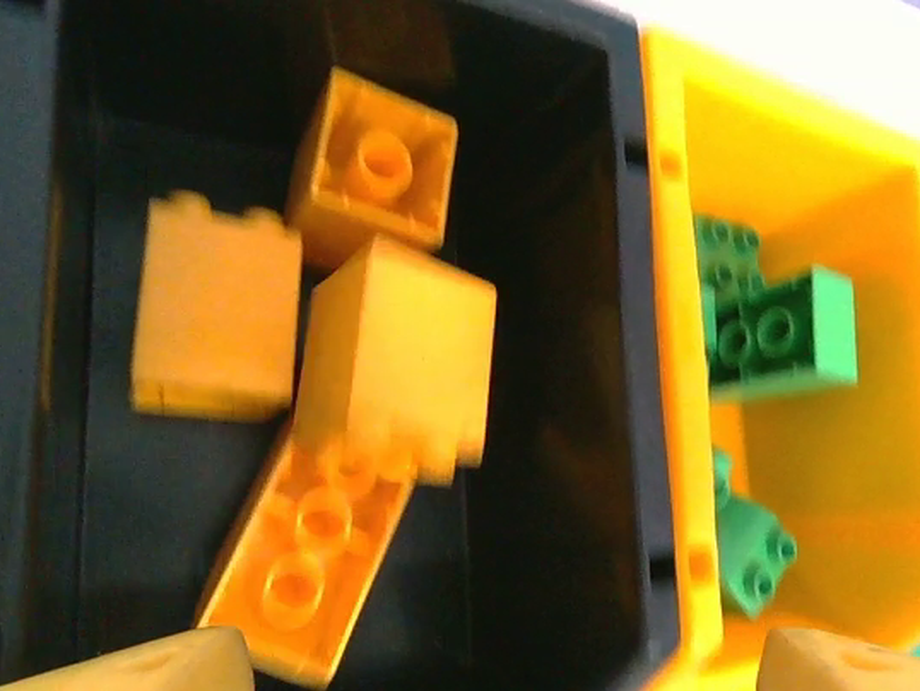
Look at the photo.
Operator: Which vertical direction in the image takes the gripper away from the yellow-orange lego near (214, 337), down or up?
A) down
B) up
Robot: A) down
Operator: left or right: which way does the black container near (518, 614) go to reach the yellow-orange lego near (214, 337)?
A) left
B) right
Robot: A) left
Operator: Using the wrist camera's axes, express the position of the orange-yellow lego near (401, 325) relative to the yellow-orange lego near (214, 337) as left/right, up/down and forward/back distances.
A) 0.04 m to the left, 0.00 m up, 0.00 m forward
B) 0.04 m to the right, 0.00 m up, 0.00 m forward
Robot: B) 0.04 m to the right, 0.00 m up, 0.00 m forward
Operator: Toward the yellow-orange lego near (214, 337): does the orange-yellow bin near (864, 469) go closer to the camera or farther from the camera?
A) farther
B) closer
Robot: B) closer
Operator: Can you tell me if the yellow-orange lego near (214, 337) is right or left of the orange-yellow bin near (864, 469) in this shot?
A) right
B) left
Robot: B) left
